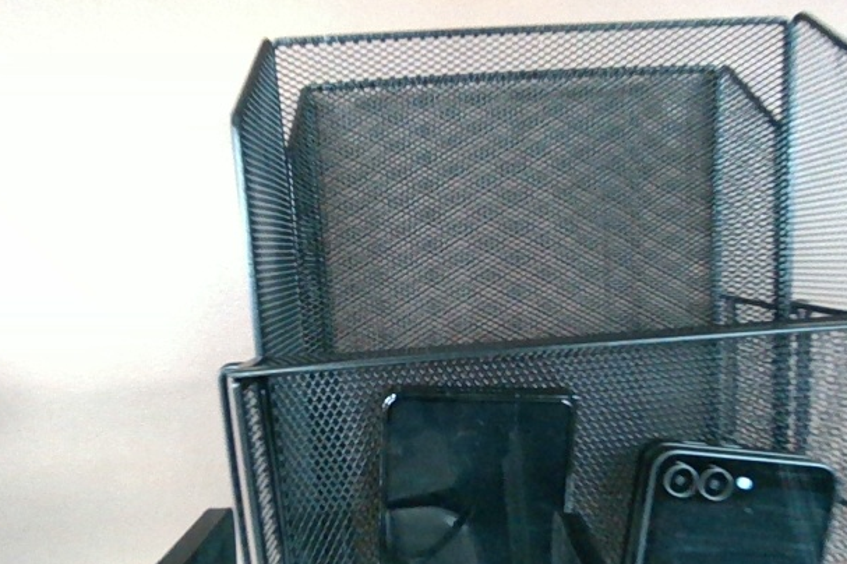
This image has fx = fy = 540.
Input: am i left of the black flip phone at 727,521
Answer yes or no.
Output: yes
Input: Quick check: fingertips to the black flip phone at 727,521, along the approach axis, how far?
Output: 35 mm
